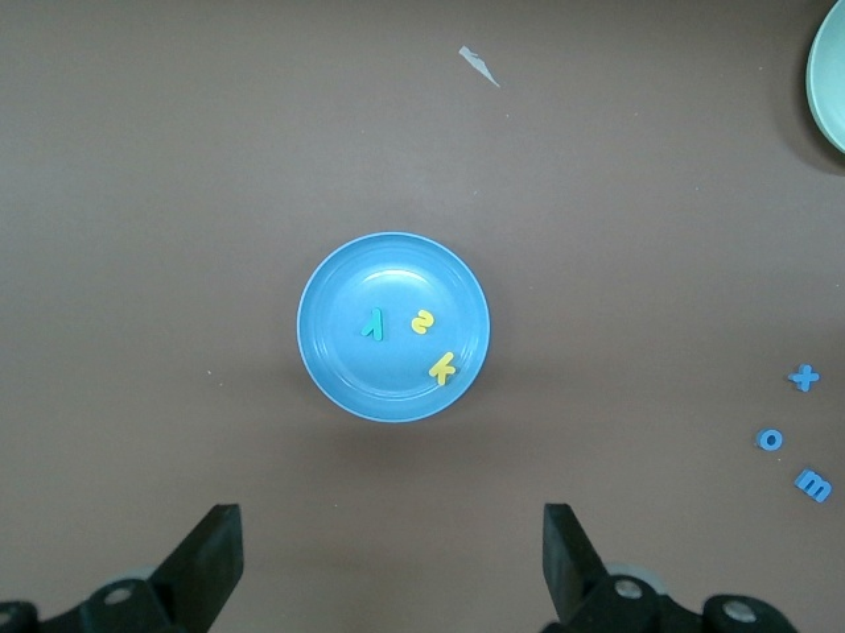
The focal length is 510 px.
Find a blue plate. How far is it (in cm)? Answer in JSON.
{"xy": [394, 317], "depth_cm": 54.5}
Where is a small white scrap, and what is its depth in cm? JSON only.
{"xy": [465, 52], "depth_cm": 52.3}
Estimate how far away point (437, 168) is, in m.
0.54
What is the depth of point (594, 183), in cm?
54.1
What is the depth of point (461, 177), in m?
0.54
